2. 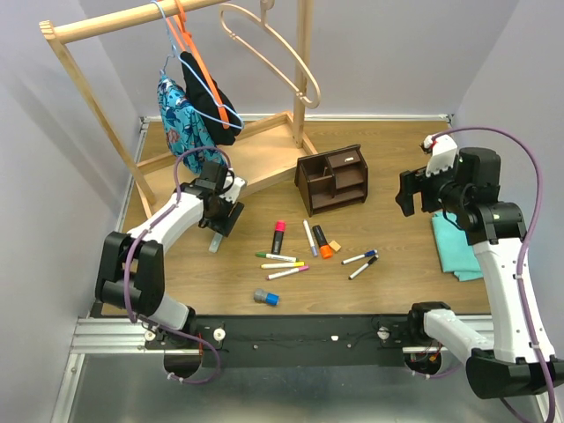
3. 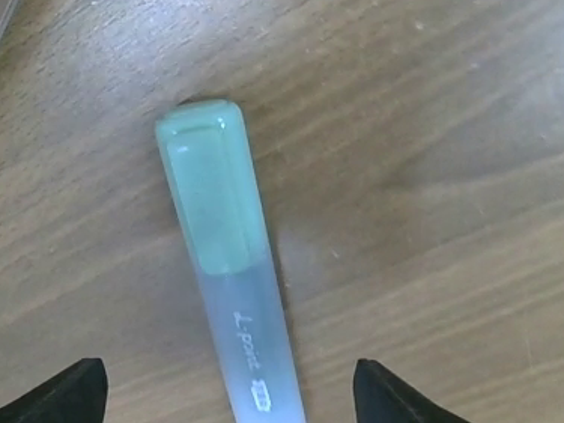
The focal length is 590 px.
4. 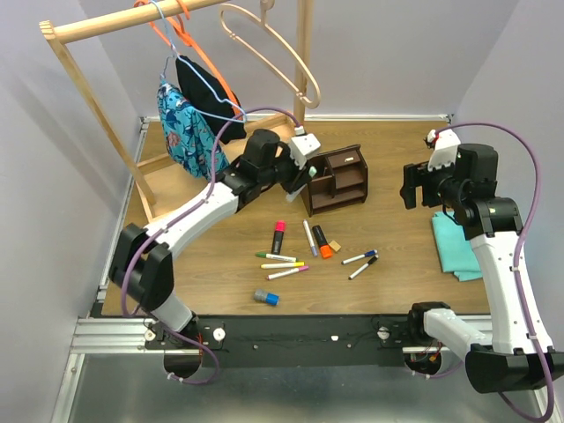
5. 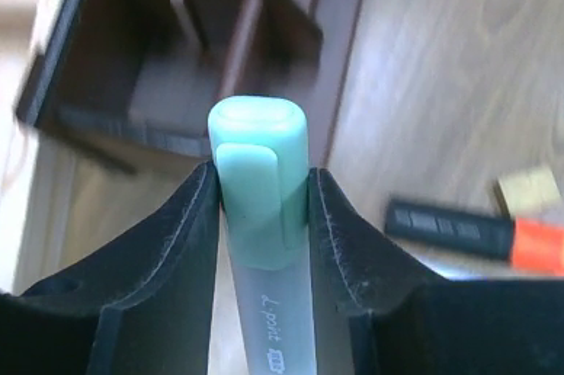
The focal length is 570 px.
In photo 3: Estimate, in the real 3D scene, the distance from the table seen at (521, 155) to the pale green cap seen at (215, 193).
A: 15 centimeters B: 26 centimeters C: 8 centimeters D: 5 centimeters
C
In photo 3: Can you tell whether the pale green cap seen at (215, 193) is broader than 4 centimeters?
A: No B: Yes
A
